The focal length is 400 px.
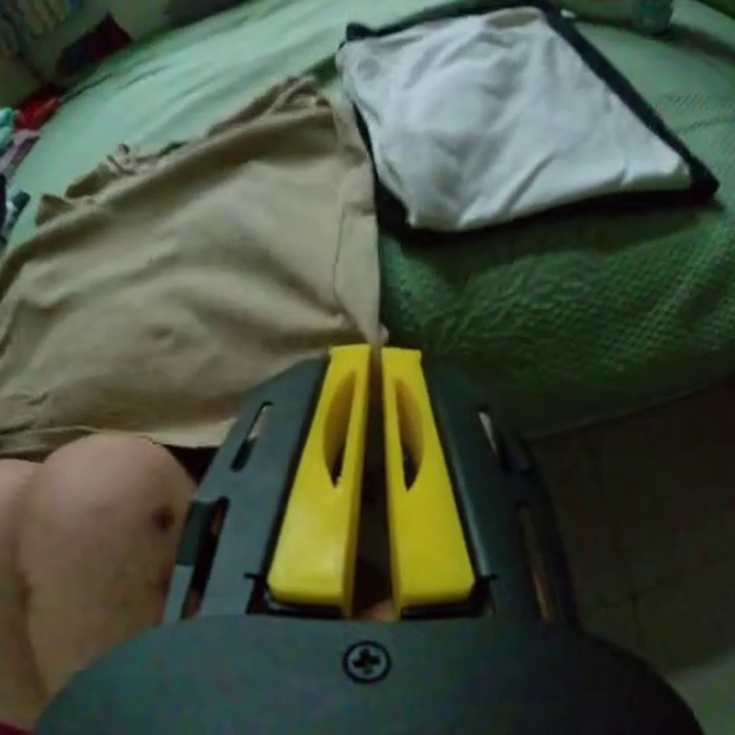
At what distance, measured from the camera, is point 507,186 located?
0.275 metres

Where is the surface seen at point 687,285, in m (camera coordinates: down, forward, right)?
(-0.068, 0.259, 0.264)

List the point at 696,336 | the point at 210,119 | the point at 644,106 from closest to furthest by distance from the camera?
the point at 696,336
the point at 644,106
the point at 210,119

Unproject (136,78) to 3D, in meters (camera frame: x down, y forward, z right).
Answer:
(-0.827, 0.850, -0.676)

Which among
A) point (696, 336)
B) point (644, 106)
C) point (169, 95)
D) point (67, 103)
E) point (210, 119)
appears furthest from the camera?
point (67, 103)

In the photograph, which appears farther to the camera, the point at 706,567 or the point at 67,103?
the point at 67,103

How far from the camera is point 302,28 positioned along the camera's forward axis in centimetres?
66.0

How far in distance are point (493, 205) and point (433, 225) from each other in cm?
5.1

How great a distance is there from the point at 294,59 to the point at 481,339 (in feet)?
1.999

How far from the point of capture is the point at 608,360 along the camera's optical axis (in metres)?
0.275

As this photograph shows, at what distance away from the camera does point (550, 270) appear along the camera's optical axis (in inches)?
10.79

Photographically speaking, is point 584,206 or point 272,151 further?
point 272,151

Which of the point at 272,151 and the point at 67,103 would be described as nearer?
the point at 272,151

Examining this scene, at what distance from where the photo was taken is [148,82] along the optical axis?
2.535 ft

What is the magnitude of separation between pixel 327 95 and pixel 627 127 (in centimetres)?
36.2

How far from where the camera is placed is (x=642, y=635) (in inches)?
20.97

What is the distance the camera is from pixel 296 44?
583 millimetres

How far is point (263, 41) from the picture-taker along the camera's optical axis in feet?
2.224

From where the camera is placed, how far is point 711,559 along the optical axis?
54.8 centimetres

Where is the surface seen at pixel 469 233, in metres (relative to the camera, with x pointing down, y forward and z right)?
(-0.104, 0.290, 0.078)

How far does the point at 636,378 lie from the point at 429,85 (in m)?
0.338

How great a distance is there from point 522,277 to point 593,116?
203mm

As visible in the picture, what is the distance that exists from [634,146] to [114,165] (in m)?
0.703
